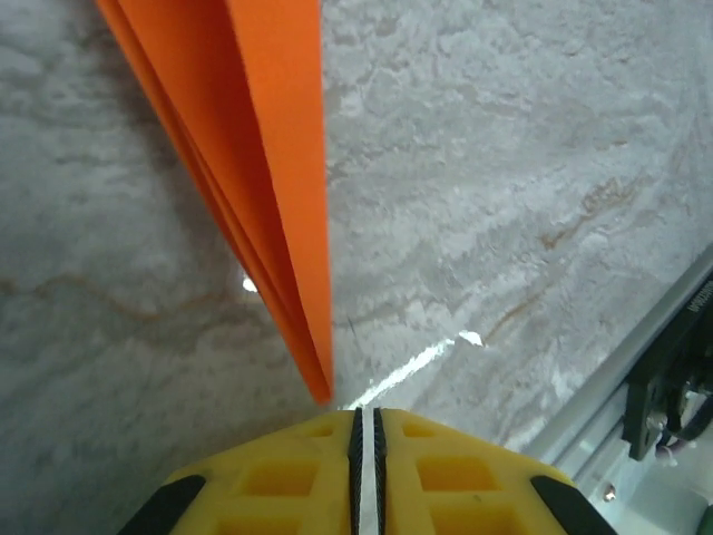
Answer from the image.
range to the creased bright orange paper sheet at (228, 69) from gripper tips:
7.3 cm
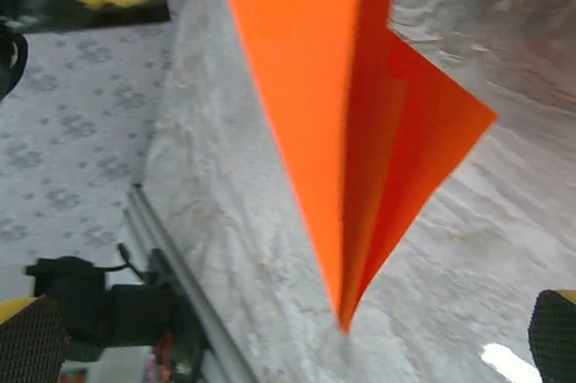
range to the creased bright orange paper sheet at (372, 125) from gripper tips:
6.1 cm
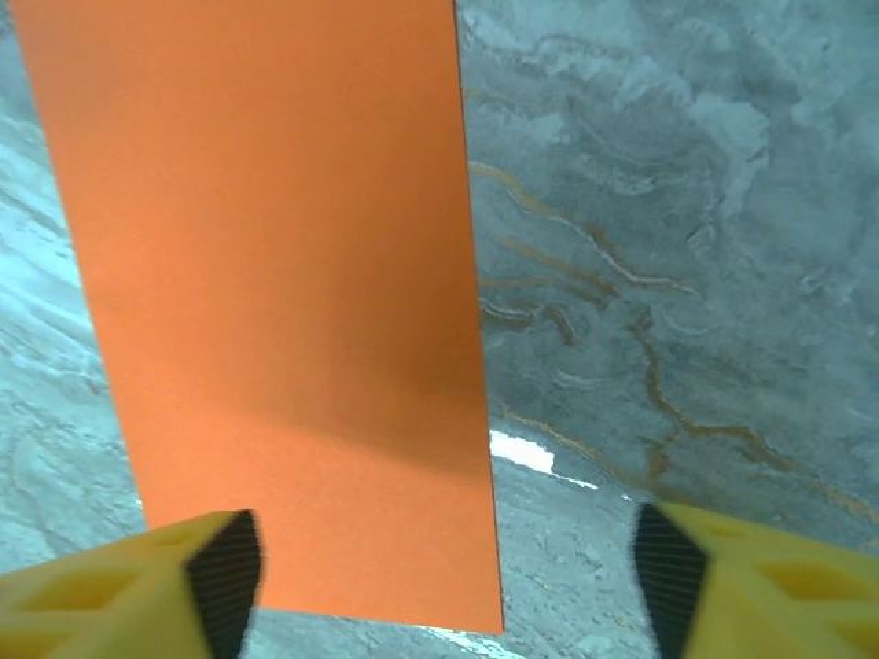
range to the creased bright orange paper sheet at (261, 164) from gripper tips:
8.0 cm
